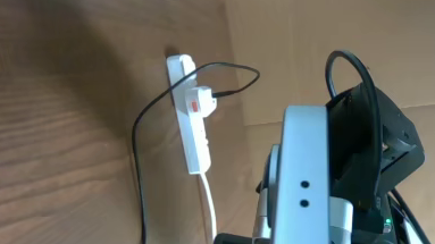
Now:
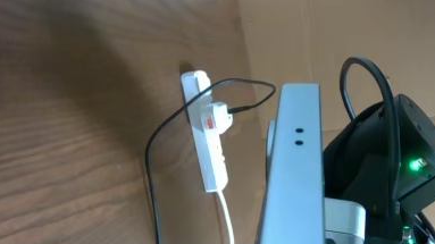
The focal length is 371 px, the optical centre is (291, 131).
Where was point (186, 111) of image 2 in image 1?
[171, 94]
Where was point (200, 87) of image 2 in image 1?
[185, 71]
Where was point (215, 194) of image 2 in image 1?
[198, 176]
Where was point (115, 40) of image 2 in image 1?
[102, 20]
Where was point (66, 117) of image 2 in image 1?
[56, 93]
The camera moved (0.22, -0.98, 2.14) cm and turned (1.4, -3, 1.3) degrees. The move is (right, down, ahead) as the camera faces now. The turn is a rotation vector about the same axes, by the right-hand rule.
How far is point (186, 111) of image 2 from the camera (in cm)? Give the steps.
In image 1: (171, 94)
Lens distortion: small
Without the rotation = (171, 94) rotated by (-1.4, 3, -1.3) degrees = (192, 106)
Shift in x = 192 - 186 = 6 px, too small to triangulate
Estimated depth ≈ 60.4 cm
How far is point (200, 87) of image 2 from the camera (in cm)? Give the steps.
In image 1: (185, 71)
Lens distortion: small
Without the rotation = (185, 71) rotated by (-1.4, 3, -1.3) degrees = (205, 83)
Shift in x = 205 - 200 = 5 px, too small to triangulate
Estimated depth ≈ 60.7 cm
